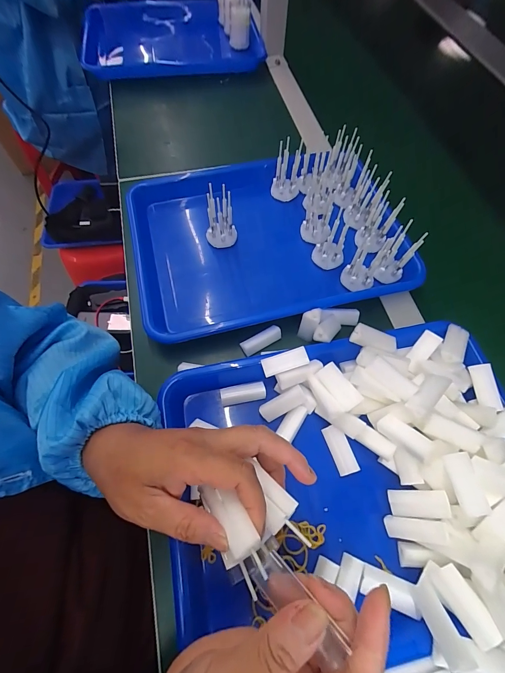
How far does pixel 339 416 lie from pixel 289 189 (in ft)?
1.048

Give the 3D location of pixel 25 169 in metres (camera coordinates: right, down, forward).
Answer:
(-0.927, -0.682, 1.278)

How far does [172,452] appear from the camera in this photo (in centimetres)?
19.1

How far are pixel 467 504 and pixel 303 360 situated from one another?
17.1 centimetres

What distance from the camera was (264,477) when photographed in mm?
210

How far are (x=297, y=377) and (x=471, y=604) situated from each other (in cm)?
20.7

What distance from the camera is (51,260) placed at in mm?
1259

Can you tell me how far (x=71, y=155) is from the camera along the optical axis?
0.953 metres

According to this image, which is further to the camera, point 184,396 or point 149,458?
point 184,396

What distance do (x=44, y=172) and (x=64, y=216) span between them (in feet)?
1.822

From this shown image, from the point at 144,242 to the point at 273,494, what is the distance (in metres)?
0.355

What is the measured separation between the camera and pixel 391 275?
38.6 cm

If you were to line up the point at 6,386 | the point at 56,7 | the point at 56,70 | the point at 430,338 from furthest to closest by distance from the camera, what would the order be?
1. the point at 56,70
2. the point at 56,7
3. the point at 430,338
4. the point at 6,386

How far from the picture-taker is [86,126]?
91.0cm

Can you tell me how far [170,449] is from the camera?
0.632 ft

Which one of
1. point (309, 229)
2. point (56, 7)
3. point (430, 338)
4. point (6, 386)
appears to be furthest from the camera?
point (56, 7)

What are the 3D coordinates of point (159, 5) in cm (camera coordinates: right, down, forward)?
(-18.5, -66.1, 62.6)

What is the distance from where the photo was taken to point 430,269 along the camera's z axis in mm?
750

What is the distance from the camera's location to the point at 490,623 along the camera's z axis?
21.5 cm

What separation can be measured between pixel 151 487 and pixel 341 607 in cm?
12.2

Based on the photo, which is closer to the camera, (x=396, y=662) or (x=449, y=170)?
(x=396, y=662)

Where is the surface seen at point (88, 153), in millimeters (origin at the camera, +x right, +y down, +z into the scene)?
(-496, -554, 949)

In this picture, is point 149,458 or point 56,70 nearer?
point 149,458
